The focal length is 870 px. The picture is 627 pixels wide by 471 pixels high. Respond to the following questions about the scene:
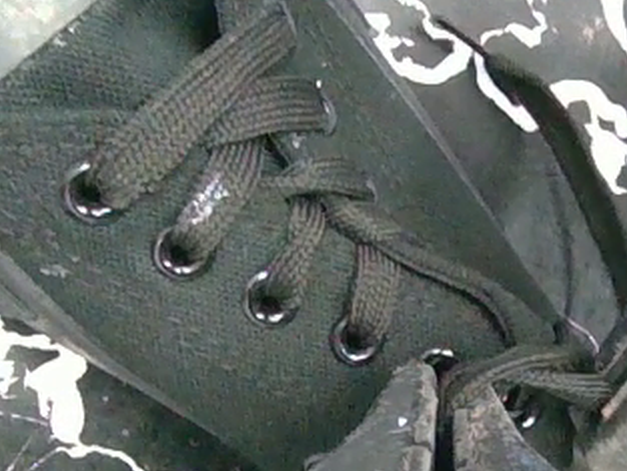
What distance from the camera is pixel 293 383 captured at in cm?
15.1

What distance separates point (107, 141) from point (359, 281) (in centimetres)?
4.5

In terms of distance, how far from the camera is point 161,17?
5.59 inches

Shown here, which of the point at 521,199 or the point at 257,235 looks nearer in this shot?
the point at 257,235

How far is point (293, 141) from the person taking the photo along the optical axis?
149 millimetres

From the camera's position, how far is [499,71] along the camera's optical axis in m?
0.228

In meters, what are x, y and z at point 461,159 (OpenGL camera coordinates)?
(0.039, 0.020, -0.222)

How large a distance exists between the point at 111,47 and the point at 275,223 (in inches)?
1.43

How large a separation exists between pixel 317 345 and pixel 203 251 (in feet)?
0.084

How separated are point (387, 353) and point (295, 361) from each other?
0.016 meters

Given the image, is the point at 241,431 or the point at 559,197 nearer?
the point at 241,431

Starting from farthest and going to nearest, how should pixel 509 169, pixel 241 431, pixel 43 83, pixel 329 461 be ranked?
pixel 509 169
pixel 241 431
pixel 43 83
pixel 329 461

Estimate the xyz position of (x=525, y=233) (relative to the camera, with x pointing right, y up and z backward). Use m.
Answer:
(0.058, 0.001, -0.231)

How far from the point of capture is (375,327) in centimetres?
14.9

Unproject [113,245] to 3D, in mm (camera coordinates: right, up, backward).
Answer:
(-30, -2, -141)

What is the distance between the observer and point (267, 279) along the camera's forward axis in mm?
146

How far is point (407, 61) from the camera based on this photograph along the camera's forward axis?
21.5cm

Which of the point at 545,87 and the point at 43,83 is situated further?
the point at 545,87

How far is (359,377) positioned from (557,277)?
0.105m

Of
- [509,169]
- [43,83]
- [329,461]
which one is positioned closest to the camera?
[329,461]

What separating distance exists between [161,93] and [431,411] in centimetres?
6.3

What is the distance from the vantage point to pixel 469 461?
3.82 inches

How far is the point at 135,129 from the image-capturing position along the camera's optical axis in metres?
0.136
